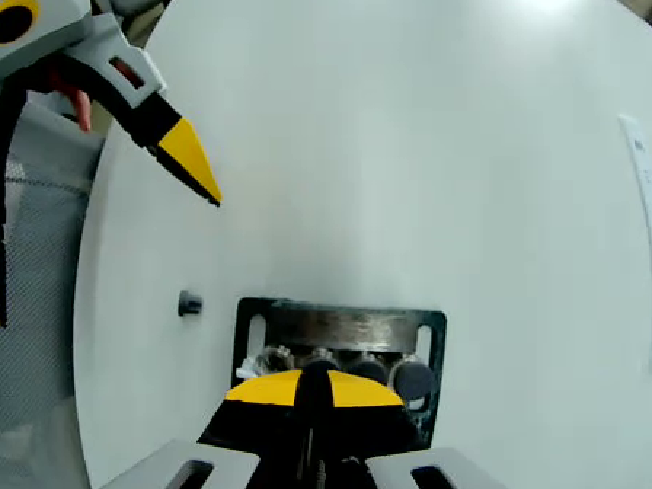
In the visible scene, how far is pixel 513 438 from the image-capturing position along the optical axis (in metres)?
0.175

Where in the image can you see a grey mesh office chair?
(34, 320)

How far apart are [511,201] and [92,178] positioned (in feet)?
1.253

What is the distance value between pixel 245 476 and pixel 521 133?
0.968ft

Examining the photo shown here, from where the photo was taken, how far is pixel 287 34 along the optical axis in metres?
0.249

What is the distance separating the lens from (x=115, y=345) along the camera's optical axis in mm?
198

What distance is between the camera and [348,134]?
22.4 cm

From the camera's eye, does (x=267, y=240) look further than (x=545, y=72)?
No

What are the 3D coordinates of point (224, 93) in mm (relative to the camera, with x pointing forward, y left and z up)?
(237, 87, 131)

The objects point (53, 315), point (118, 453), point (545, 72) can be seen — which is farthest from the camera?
point (545, 72)

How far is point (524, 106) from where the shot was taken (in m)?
0.227

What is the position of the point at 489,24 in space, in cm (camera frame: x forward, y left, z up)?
(25.1, -19.4, 24.8)

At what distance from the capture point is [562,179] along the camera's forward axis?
213mm

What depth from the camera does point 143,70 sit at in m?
0.121

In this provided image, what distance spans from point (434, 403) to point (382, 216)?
0.135 m

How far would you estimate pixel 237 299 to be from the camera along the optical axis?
8.01 inches

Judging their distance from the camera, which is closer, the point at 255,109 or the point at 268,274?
the point at 268,274

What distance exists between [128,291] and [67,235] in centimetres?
11.8
